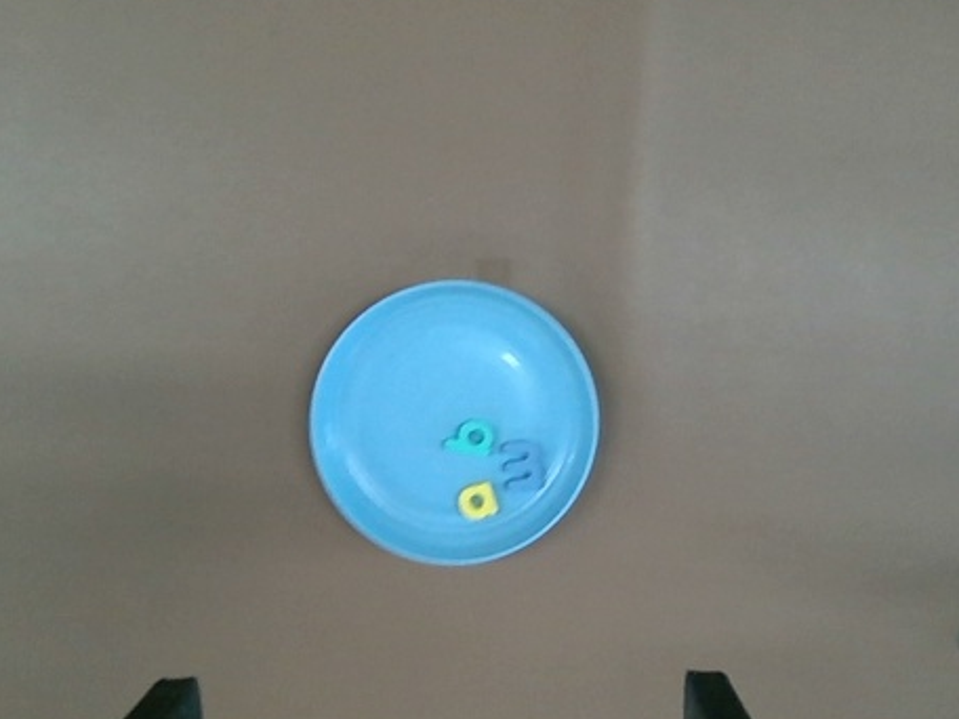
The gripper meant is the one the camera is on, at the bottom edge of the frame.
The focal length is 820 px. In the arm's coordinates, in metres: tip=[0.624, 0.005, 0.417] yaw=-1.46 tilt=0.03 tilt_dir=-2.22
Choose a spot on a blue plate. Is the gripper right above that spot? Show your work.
Blue plate: at (457, 404)
Where the gripper would land: (470, 403)
Error right in the image ≈ -0.010 m
Error up in the image ≈ -0.001 m
Image right, in the arm's axes = (cos(yaw), sin(yaw)) = (cos(-1.46), sin(-1.46)) = (0.111, -0.994)
Image up, in the arm's axes = (-sin(yaw), cos(yaw)) = (0.994, 0.111)
Move = error right × image right + error up × image up = -0.010 × (0.111, -0.994) + (-0.001) × (0.994, 0.111) = (-0.002, 0.010) m
Target = tip + move = (0.624, 0.005) + (-0.002, 0.010) = (0.622, 0.015) m
Distance to move = √((-0.002)² + 0.010²) = 0.010 m
Lined up (within 0.02 m)? 0.010 < 0.02, so yes
